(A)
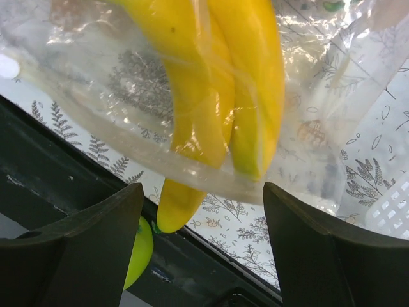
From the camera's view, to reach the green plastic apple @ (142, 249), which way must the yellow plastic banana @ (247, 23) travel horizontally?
Left
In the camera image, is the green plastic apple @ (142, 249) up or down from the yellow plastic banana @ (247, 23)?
Down
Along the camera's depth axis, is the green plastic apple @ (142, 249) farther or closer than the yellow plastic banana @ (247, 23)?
Farther
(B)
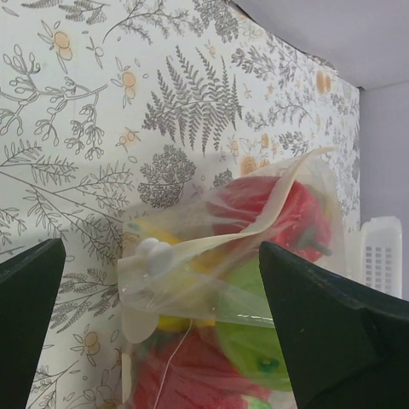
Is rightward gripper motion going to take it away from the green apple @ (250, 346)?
Nope
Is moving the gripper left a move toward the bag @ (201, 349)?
Nope
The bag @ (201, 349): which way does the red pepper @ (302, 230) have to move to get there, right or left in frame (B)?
Left
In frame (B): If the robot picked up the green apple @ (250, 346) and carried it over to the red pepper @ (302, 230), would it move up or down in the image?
Up
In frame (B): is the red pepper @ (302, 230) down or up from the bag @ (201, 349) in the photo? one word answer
Up
